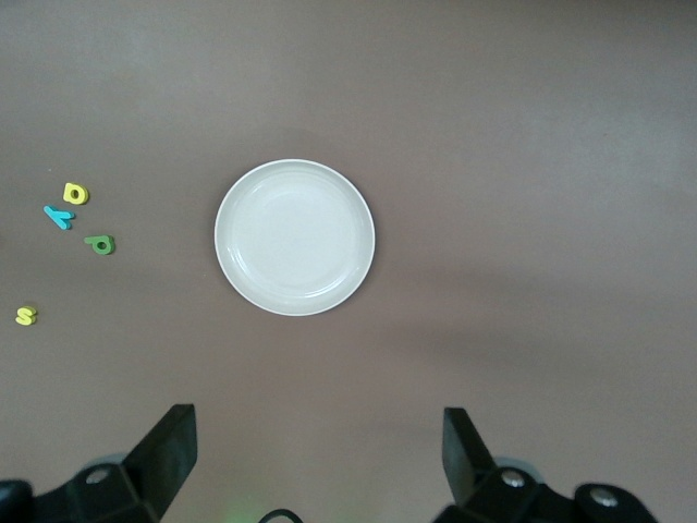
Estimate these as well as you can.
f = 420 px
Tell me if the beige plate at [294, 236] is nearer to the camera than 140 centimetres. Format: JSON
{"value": true}
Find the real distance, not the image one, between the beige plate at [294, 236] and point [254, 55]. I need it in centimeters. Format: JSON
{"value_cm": 22.2}
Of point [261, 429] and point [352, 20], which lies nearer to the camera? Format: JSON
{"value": "point [352, 20]"}
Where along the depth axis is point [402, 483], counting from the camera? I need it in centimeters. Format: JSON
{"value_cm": 64.0}
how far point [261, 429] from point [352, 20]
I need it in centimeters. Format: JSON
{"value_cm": 56.0}
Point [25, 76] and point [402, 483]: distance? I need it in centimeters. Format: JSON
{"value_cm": 74.1}
